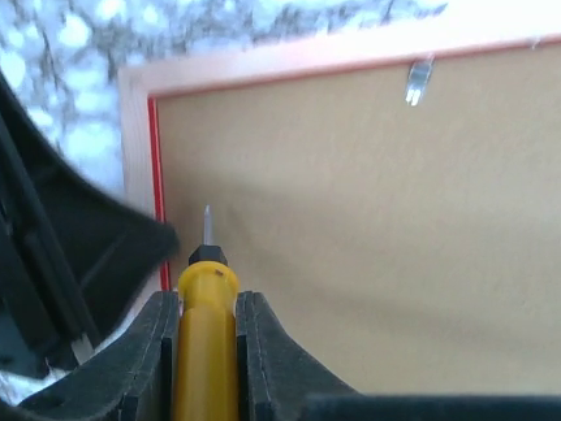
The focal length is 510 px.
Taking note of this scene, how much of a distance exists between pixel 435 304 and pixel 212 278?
125mm

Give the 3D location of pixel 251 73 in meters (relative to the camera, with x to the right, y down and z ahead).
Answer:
(-0.014, -0.065, 0.248)

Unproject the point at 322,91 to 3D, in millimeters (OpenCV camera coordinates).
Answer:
(18, -54, 238)

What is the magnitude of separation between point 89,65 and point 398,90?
0.515 ft

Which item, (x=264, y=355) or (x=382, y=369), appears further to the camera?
(x=382, y=369)

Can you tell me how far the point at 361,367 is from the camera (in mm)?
232

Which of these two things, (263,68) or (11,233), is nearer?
(11,233)

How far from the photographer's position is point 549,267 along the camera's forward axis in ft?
0.73

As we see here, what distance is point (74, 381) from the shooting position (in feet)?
0.26

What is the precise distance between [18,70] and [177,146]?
0.10m

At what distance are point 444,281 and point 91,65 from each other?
0.20 m

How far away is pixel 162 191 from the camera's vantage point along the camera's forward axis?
25.0 cm

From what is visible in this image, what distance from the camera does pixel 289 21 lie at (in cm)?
24.8

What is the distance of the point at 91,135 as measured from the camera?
263 millimetres

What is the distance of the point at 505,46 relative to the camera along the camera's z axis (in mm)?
228

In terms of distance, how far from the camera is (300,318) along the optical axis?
236mm

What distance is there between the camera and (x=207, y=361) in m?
0.11

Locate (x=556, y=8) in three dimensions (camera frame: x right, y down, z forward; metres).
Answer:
(0.114, -0.084, 0.227)

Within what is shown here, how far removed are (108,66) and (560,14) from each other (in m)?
0.21

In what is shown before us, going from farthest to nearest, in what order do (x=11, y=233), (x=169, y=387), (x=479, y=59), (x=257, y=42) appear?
(x=257, y=42) → (x=479, y=59) → (x=11, y=233) → (x=169, y=387)

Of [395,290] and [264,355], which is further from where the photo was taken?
[395,290]

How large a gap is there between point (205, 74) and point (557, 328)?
195 millimetres

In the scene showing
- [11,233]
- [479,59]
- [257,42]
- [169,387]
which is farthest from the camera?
[257,42]
